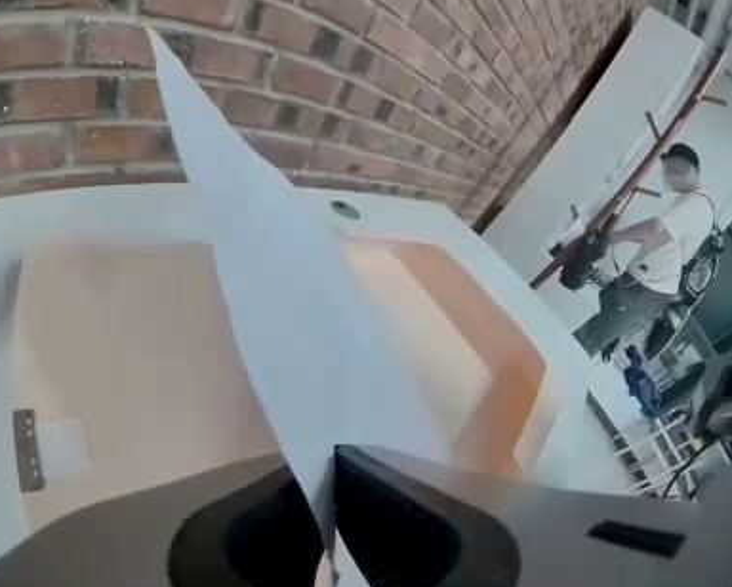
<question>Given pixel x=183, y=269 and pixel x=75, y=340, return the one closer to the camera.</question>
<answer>pixel x=75, y=340</answer>
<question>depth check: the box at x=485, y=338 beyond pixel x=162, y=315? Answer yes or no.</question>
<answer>yes</answer>
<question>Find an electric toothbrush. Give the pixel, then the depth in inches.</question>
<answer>no electric toothbrush in this image</answer>
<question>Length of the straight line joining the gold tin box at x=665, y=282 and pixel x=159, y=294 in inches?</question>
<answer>not in the image</answer>
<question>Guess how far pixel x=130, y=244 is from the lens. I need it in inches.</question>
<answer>approximately 9.2 inches</answer>
